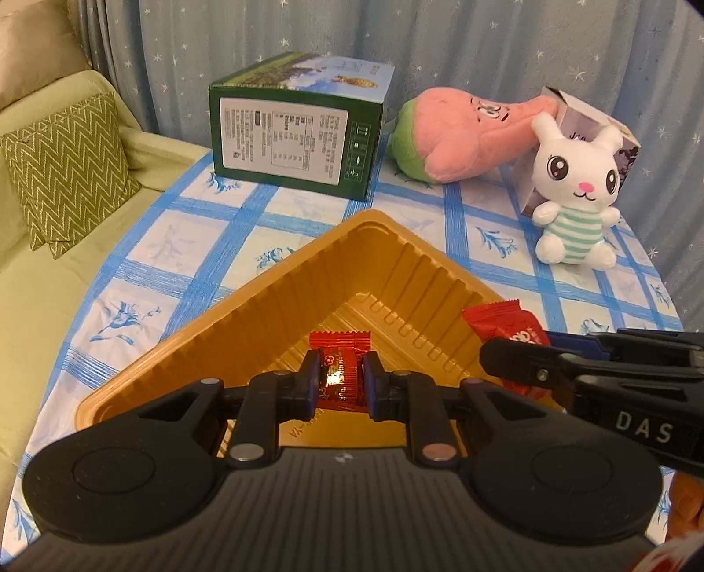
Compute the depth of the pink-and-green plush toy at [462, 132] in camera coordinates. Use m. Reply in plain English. Seen from the camera, the pink-and-green plush toy at [462, 132] lies at a depth of 0.362m.
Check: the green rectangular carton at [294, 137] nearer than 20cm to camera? no
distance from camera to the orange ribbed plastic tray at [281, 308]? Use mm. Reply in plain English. The orange ribbed plastic tray at [281, 308] has a depth from the camera of 226mm.
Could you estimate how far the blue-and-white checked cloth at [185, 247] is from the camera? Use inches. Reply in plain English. The z-distance from the camera to the blue-and-white checked cloth at [185, 247] is 12.2in.
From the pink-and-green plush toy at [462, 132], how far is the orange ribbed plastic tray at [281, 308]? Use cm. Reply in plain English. Measured in 3D, the distance from the pink-and-green plush toy at [462, 132] to the orange ribbed plastic tray at [281, 308] is 31.0cm.
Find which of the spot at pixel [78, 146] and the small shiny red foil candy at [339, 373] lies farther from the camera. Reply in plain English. Of the pair the spot at pixel [78, 146] and the small shiny red foil candy at [339, 373], the one farther out is the spot at pixel [78, 146].
